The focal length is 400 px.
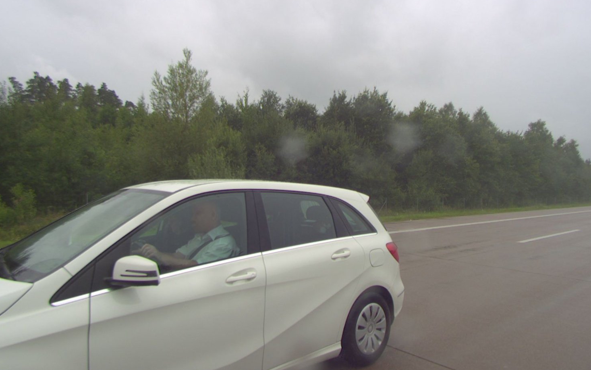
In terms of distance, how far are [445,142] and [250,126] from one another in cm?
3167

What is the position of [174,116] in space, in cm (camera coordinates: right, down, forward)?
(-738, -404, 2422)

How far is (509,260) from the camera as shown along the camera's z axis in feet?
27.7

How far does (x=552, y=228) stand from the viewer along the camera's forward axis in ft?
51.4

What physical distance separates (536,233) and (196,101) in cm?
1972

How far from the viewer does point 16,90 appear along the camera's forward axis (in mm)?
20137

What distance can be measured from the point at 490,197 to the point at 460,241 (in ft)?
172

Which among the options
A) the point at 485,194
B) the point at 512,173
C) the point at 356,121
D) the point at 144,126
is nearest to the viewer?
the point at 144,126

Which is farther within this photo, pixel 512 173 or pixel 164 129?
pixel 512 173

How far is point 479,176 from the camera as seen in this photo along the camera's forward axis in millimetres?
55894

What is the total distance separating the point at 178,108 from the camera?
25548 mm

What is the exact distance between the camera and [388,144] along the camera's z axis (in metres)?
51.5

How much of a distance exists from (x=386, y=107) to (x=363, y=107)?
122 inches

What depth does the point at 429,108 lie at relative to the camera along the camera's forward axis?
6208 cm

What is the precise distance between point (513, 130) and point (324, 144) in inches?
2011

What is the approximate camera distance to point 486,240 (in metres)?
11.8

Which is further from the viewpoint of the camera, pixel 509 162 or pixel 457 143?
pixel 509 162

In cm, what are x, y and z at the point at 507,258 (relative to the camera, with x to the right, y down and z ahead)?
(458, 151, 871)

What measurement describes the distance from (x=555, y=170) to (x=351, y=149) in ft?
190

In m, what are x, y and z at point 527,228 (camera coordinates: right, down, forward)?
(8.74, 1.59, 15.23)

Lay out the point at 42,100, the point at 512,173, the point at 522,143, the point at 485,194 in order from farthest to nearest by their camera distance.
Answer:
the point at 522,143 > the point at 512,173 > the point at 485,194 > the point at 42,100

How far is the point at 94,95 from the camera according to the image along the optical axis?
54.4 meters
